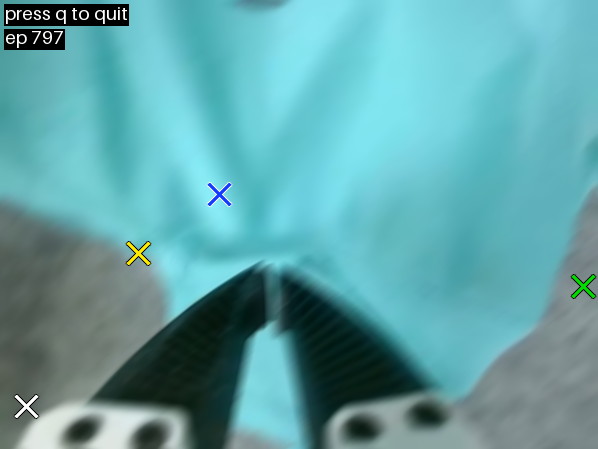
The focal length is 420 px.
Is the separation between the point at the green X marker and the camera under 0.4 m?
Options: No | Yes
Yes
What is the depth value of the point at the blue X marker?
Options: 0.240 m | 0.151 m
0.151 m
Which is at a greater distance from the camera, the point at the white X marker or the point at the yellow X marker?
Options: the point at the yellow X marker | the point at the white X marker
the point at the white X marker
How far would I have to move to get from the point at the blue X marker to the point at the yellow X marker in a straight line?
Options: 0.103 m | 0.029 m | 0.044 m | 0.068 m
0.044 m
